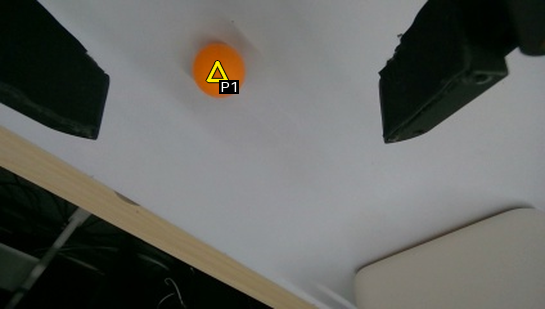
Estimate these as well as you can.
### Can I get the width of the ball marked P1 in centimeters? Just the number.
3.8

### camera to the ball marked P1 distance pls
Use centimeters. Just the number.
19.4

